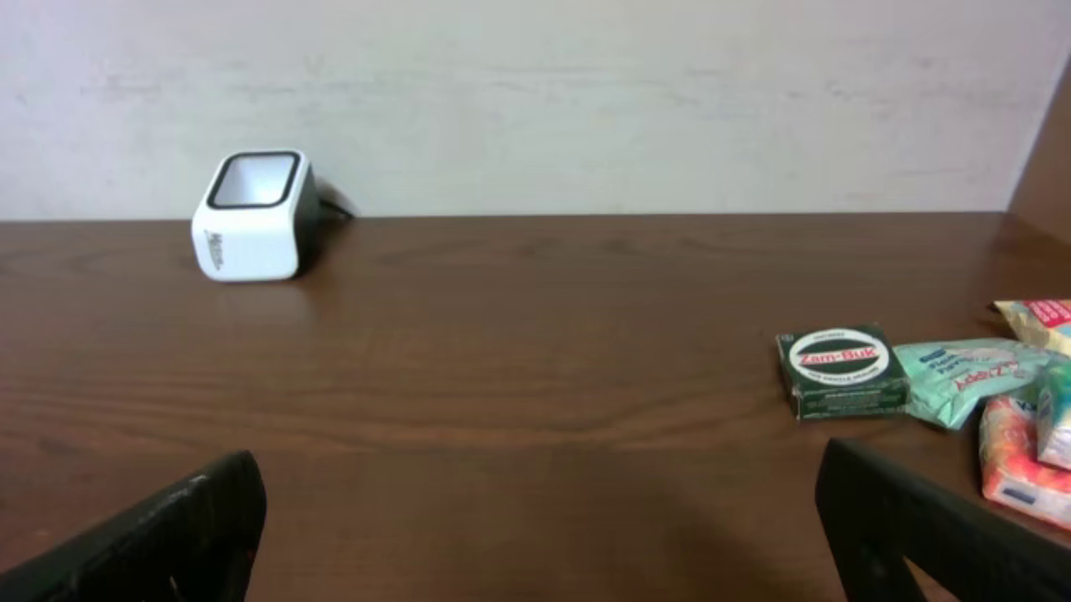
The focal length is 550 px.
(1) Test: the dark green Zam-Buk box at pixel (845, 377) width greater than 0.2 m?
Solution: nope
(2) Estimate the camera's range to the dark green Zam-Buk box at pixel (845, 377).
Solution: Approximately 33 cm.
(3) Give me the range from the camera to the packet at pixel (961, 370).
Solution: Close to 34 cm.
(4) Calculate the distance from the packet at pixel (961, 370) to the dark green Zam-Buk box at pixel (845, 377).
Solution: approx 8 cm
